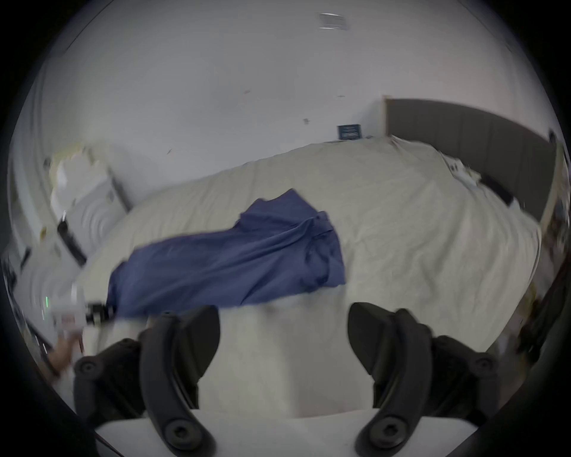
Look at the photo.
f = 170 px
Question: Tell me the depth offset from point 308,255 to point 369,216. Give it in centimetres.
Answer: 6.0 cm

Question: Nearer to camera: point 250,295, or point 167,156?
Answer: point 250,295

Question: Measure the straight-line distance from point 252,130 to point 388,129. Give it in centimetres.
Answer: 93.8 cm

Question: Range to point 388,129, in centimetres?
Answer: 90.0 cm

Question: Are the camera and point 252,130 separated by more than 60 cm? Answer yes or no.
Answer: yes

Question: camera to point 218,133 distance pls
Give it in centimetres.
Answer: 95.9 cm

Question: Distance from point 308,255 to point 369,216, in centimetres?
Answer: 17.7 cm

